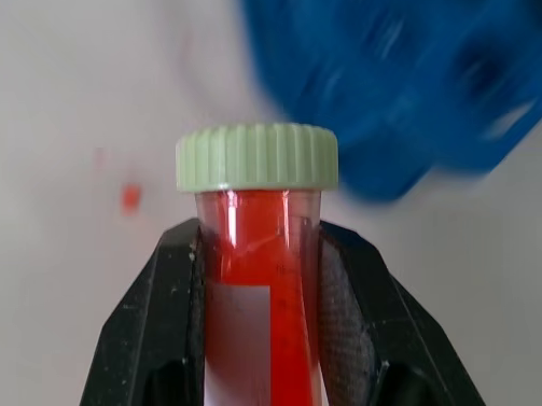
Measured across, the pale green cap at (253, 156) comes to 1.2 cm.
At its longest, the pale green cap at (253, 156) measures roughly 3.3 cm.
